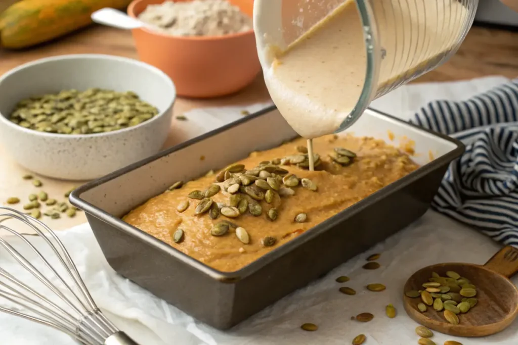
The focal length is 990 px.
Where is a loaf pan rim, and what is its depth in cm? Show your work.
Location: (281, 248)
Endpoints: (76, 205), (464, 149)
Size in pixels = √((464 − 76)² + (205 − 149)²) = 392 px
Physical size ≈ 26.0 cm
Depth = focal length × physical size / size in pixels = 990 × 26.0 / 392 = 65.7 cm
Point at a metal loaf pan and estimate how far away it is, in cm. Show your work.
Location: (284, 259)
Endpoints: (101, 246), (461, 150)
Size in pixels = √((461 − 101)² + (246 − 150)²) = 373 px
Physical size ≈ 26.0 cm
Depth = focal length × physical size / size in pixels = 990 × 26.0 / 373 = 69.0 cm
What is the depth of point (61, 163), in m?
0.779
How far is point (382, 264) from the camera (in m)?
0.726
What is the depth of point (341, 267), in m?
0.721
